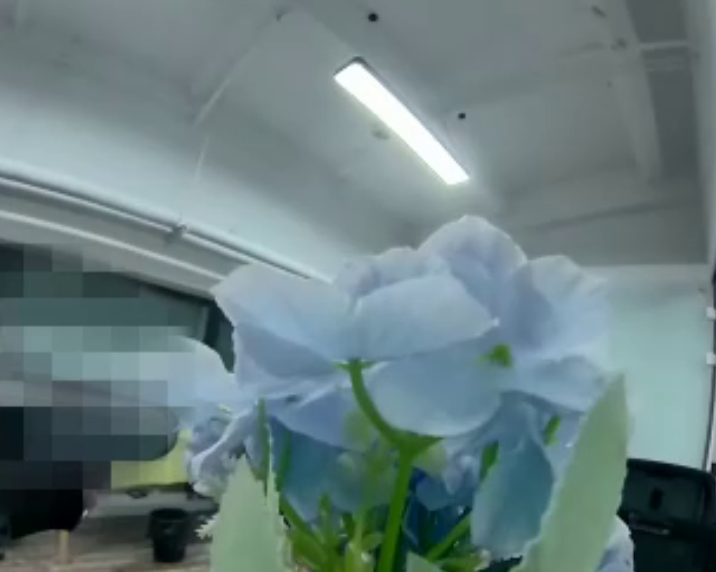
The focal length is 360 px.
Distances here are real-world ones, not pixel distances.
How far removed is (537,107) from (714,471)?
2904mm

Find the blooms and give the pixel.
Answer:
[412,374]

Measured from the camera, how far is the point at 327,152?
3403 millimetres

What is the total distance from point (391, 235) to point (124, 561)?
148.39 inches

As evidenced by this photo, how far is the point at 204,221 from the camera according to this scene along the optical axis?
2773 mm

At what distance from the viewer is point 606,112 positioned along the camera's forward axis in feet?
7.97

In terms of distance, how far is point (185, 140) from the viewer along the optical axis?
8.930 ft

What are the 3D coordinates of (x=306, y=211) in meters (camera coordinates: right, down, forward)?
(-0.468, -0.681, 3.394)

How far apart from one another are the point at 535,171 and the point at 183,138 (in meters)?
2.92

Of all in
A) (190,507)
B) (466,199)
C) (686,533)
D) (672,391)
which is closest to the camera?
(686,533)

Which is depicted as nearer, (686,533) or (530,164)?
(686,533)

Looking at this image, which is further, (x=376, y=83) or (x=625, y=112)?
(x=625, y=112)

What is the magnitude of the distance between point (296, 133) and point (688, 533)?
3520 mm

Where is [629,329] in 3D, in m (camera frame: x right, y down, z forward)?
(2.086, 0.202, 2.351)

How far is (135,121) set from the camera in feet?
8.14

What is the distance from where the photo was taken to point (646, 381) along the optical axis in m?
2.10

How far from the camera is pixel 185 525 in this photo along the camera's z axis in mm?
1593

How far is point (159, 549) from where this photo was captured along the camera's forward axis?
1.48m
